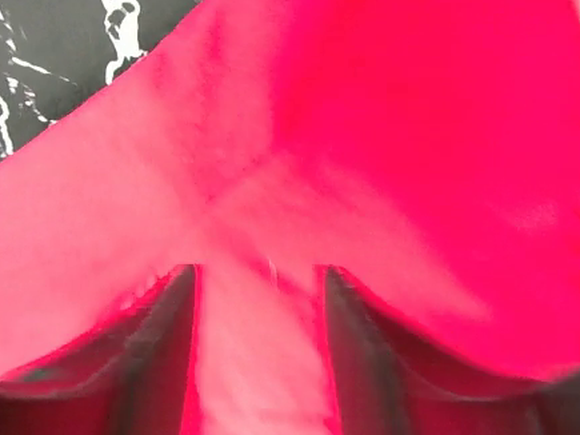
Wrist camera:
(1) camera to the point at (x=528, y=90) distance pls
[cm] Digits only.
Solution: 17.6
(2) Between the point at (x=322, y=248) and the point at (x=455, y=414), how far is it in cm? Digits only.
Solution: 16.0
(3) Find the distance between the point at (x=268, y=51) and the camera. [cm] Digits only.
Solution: 19.0
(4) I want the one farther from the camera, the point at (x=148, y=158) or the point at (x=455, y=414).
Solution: point at (x=148, y=158)
